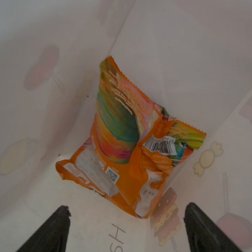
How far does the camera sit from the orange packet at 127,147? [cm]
13.4 cm
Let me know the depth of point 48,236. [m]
0.072 m
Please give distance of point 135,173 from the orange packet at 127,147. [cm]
2.2 cm
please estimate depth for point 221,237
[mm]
66 mm
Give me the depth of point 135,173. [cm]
13.5 cm
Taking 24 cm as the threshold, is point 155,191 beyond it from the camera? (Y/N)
N
